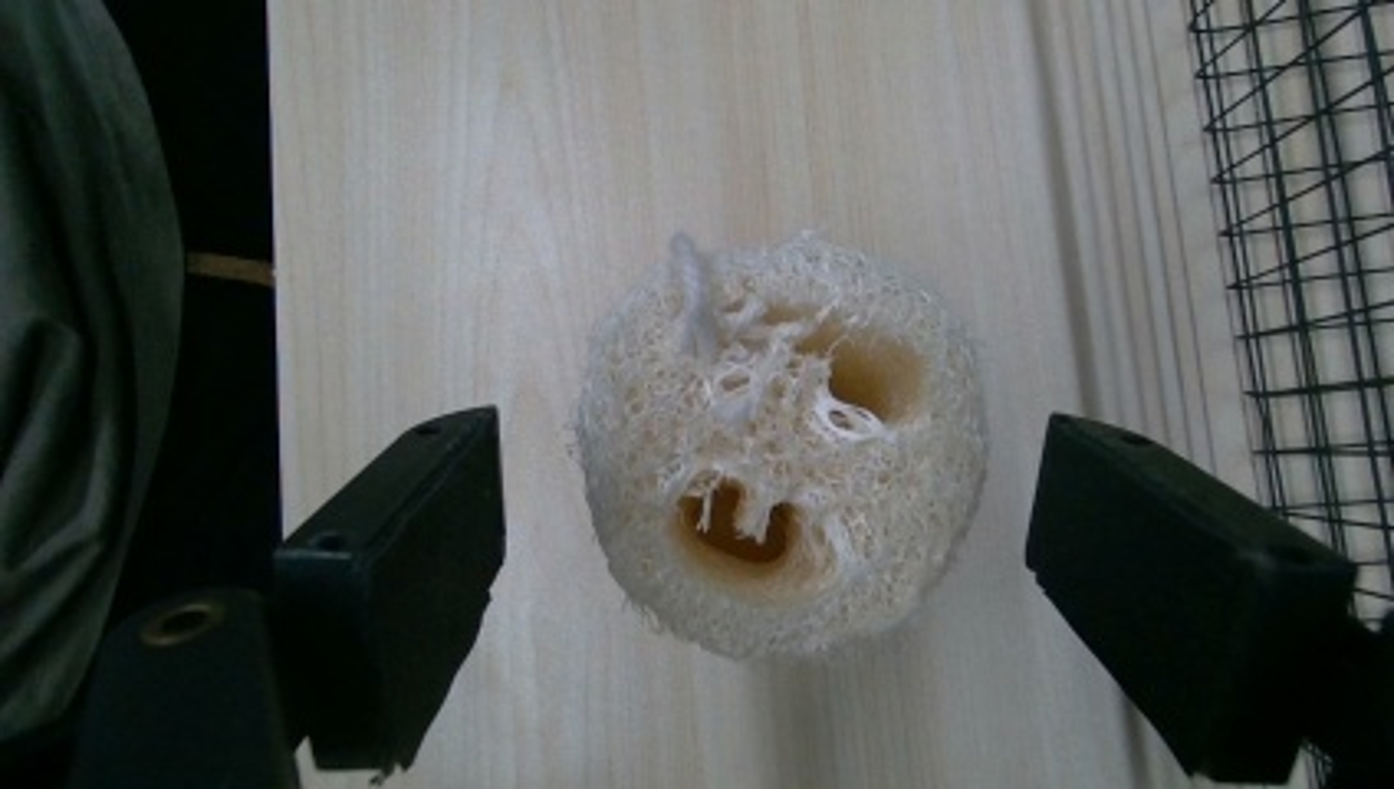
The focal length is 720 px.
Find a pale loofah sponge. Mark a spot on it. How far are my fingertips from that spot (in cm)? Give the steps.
Where the fingertips would meet: at (752, 435), depth ≈ 11.2 cm
Pale loofah sponge: at (780, 419), depth ≈ 9.9 cm
Forward = object depth − fingertip depth = 9.9 − 11.2 = -1.3 cm
Right of the fingertips ≈ 0.3 cm
Down from the fingertips ≈ -0.3 cm
Straight-line distance = √(forward² + right² + down²) = √((-1.3)² + 0.3² + (-0.3)²) = 1.4 cm
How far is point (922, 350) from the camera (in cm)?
9.9
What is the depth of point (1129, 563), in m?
0.079
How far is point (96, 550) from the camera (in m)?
0.259
